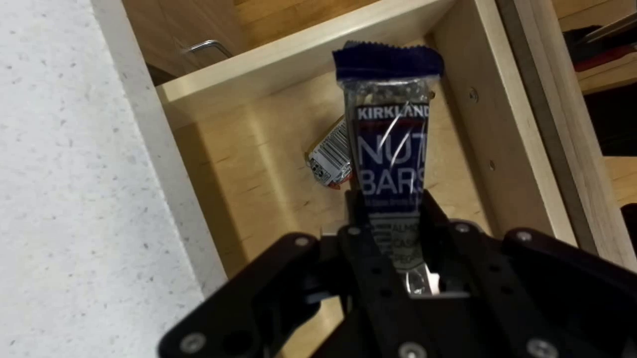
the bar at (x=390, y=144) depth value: 14.1 cm
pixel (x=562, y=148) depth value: 21.6 cm
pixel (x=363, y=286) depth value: 9.1 cm
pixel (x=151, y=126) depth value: 19.0 cm
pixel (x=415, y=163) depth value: 14.2 cm
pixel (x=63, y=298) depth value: 18.3 cm
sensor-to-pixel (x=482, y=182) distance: 32.3 cm
